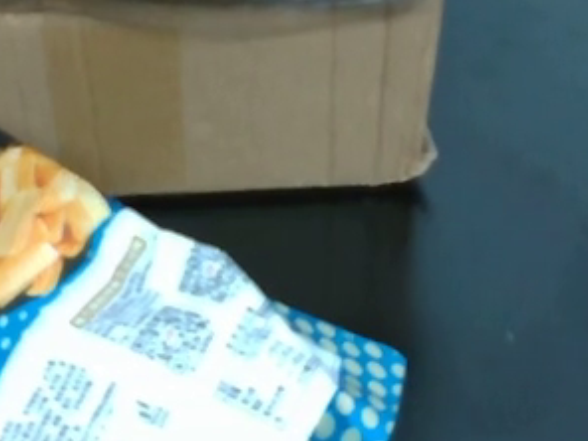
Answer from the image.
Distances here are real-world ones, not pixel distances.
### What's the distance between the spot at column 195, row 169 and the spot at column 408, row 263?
About 3.9 inches apart.

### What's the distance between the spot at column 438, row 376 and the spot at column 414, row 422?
About 1.0 inches apart.

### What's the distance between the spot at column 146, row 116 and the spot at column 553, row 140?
About 7.4 inches apart.

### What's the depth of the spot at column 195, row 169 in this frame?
I'd estimate 20.3 inches.

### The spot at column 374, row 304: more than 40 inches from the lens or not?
No.

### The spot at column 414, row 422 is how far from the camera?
16.4 inches.

